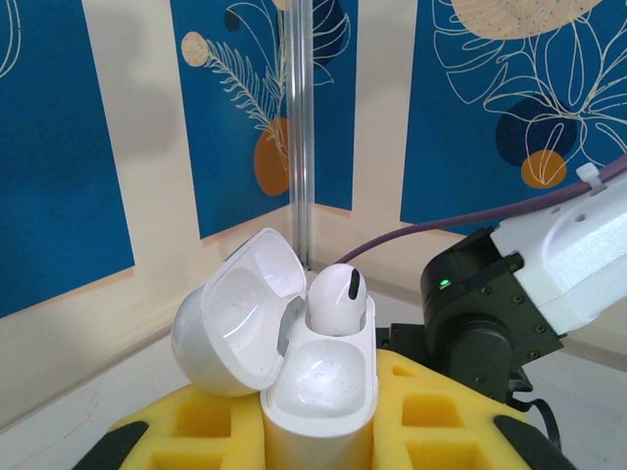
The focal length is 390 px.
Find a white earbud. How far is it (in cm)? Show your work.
Location: (336, 301)
Opposite edges: (308, 300), (365, 300)
Apparent span = 365 − 308 = 57 px
Actual span ≈ 1.4 cm
Depth = focal length × actual span ÷ apparent span = 390 × 1.4 ÷ 57 = 9.6 cm
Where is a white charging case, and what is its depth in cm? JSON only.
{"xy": [242, 337], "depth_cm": 6.7}
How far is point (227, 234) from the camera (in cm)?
73.8
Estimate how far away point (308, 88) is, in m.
0.787
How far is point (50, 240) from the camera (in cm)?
48.7
